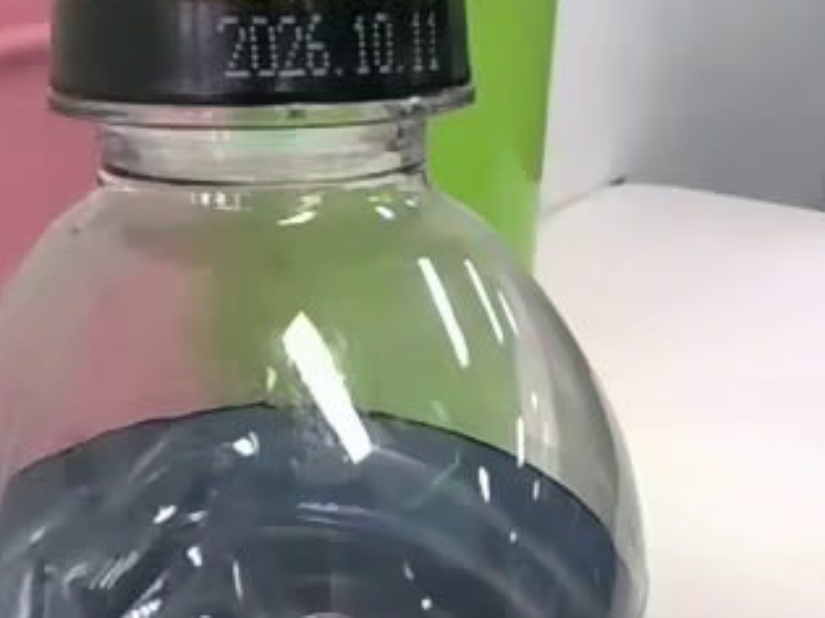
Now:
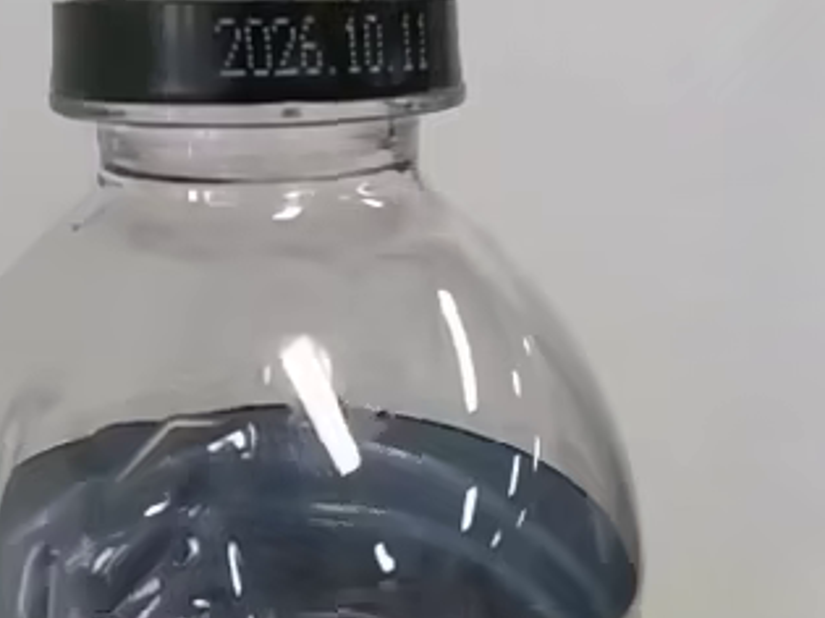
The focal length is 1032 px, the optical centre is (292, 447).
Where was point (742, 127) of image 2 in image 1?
out of view
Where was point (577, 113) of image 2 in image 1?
out of view
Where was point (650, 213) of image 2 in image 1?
out of view
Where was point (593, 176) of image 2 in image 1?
out of view
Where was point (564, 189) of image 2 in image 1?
out of view
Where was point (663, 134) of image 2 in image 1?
out of view
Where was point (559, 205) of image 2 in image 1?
out of view
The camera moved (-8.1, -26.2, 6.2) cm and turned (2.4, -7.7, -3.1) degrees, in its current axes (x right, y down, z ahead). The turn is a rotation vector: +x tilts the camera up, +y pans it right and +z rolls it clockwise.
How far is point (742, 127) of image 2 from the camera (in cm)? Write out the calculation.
Same point in image 1: out of view, so can't triangulate
Depth by eye: about 37.8 cm
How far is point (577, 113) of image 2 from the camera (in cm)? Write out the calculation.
Same point in image 1: out of view, so can't triangulate
Depth by eye: about 32.3 cm
